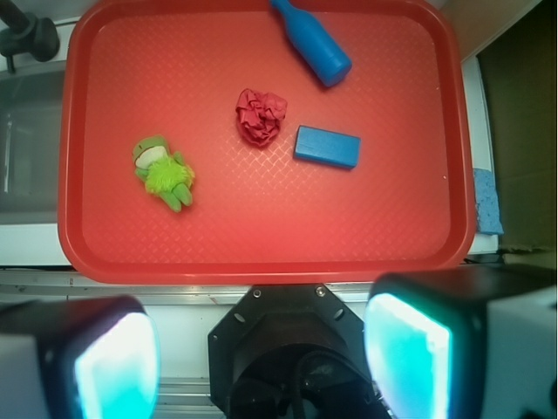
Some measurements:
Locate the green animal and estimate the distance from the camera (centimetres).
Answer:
(x=162, y=170), 25.4 centimeters
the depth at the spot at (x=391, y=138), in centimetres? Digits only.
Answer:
30.2
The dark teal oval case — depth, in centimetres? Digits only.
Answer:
Not in this picture.
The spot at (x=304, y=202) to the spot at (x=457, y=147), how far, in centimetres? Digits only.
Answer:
17.3
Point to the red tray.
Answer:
(x=261, y=243)
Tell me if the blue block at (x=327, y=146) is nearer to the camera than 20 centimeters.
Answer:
Nope.
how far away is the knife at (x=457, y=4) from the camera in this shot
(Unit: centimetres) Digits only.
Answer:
Can't see any knife.
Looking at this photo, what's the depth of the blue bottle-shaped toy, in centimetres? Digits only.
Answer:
27.6
